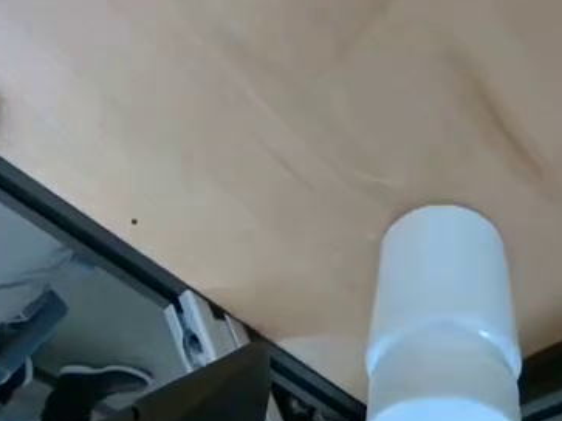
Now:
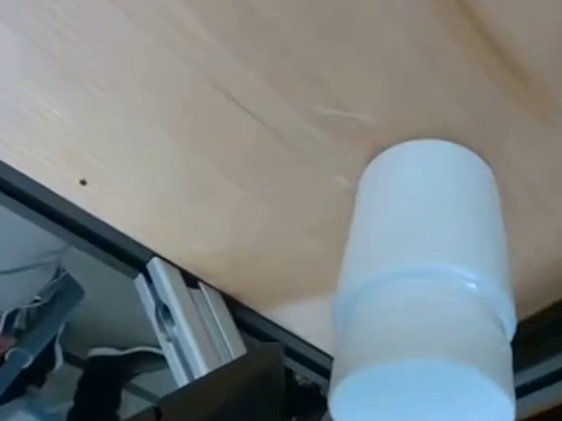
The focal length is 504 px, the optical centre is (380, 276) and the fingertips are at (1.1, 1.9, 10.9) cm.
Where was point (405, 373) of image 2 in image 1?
[429, 408]
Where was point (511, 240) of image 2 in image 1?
[511, 292]
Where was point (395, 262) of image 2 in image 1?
[420, 314]
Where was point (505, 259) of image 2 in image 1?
[511, 311]
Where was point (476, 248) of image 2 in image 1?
[486, 303]
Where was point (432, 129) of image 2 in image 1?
[449, 195]
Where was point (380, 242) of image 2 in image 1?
[407, 294]
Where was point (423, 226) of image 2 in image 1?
[443, 282]
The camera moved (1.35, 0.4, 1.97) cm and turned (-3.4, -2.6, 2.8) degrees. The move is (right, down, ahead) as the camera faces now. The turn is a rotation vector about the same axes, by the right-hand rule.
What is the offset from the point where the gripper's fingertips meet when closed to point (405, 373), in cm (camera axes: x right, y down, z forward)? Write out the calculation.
In image 1: (429, 408)
Lens distortion: small
Without the rotation = (429, 408) rotated by (3.4, 2.6, -2.8) degrees = (457, 374)
Parallax in x = 457 − 405 = 52 px
Pixels from centre = 457 − 380 = 77 px
Depth = (focal length × move right − pixels from centre × move ahead) / parallax = (504 × 1.35 − 77 × 1.97) / 52 = (680.4 − 151.69) / 52 = 528.71 / 52 = 10.2 cm
Right of the camera = (x − centre x) × depth / focal length = (405 − 380) × 10.2 / 504 = 0.5 cm
Down from the camera = (y − centre y) × depth / focal length = (373 − 276) × 10.2 / 504 = 2.0 cm
Offset = (right, down, depth) − fingertips = (0.5, 2.0, 10.2) − (1.1, 1.9, 10.9) = (-0.6, 0.1, -0.7) cm
If I closed now, would that point be between the fingertips? yes
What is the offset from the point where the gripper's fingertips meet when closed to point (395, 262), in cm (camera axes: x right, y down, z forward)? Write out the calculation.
In image 1: (420, 314)
Lens distortion: small
Without the rotation = (420, 314) rotated by (3.4, 2.6, -2.8) degrees = (444, 282)
Parallax in x = 444 − 395 = 49 px
Pixels from centre = 444 − 380 = 64 px
Depth = (focal length × move right − pixels from centre × move ahead) / parallax = (504 × 1.35 − 64 × 1.97) / 49 = (680.4 − 126.08) / 49 = 554.32 / 49 = 11.3 cm
Right of the camera = (x − centre x) × depth / focal length = (395 − 380) × 11.3 / 504 = 0.3 cm
Down from the camera = (y − centre y) × depth / focal length = (262 − 276) × 11.3 / 504 = -0.3 cm
Offset = (right, down, depth) − fingertips = (0.3, -0.3, 11.3) − (1.1, 1.9, 10.9) = (-0.8, -2.2, 0.4) cm
If I closed now, would that point be between the fingertips? no
